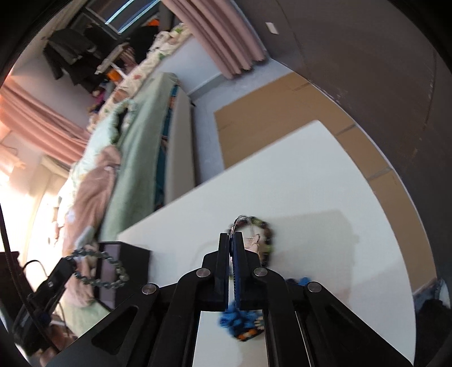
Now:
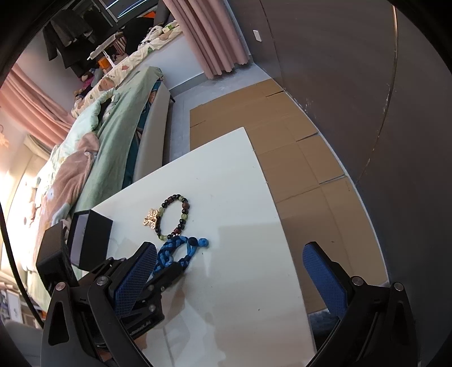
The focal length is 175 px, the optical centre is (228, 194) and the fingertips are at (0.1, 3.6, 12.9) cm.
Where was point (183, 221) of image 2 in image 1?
[268, 256]
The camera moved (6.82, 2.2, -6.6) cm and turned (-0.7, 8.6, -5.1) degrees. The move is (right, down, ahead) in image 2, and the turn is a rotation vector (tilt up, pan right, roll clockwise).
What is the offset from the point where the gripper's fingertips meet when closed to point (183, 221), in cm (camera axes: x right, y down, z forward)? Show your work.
Same point in image 1: (268, 256)
Lens distortion: small
Without the rotation = (268, 256) rotated by (0.7, -8.6, 5.1) degrees = (236, 254)
Parallax in x = 236 − 183 = 53 px
Pixels from centre = 236 − 228 = 8 px
Depth = (focal length × move right − pixels from centre × move ahead) / parallax = (175 × 6.82 − 8 × (-6.6)) / 53 = (1193.5 − (-52.8)) / 53 = 1246.3 / 53 = 23.5 cm
Right of the camera ≈ -6.3 cm
Down from the camera ≈ 3.8 cm
Offset = (right, down, depth) − fingertips = (-6.3, 3.8, 23.5) − (0.1, 3.6, 12.9) = (-6.4, 0.2, 10.6) cm
Between the fingers? no
